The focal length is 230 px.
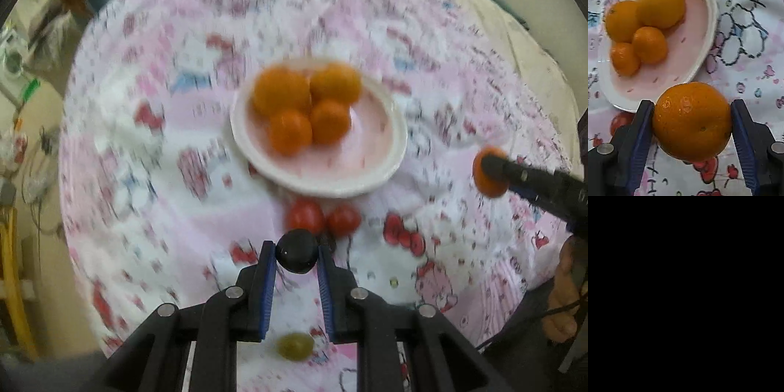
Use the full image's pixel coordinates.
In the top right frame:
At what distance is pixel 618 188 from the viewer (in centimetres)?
7.1

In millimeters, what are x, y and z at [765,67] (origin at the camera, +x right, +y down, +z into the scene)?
(72, -26, 194)

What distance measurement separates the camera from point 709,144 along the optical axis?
0.360 feet

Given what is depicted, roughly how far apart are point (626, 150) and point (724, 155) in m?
0.135

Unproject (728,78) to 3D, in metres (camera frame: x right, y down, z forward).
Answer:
(0.040, -0.018, 0.210)

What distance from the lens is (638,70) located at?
293 mm

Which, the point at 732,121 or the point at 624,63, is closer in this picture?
the point at 732,121

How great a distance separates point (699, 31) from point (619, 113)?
0.149 m

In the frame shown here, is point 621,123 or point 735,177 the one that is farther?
point 621,123

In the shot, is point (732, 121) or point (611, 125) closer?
point (732, 121)

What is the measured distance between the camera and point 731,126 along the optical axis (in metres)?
0.115

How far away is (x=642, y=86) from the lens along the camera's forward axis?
0.930 feet

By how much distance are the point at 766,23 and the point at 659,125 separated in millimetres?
148

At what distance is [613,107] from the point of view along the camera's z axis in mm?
297

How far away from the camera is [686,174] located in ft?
0.734

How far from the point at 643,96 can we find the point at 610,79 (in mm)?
66

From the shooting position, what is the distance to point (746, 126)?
98 millimetres
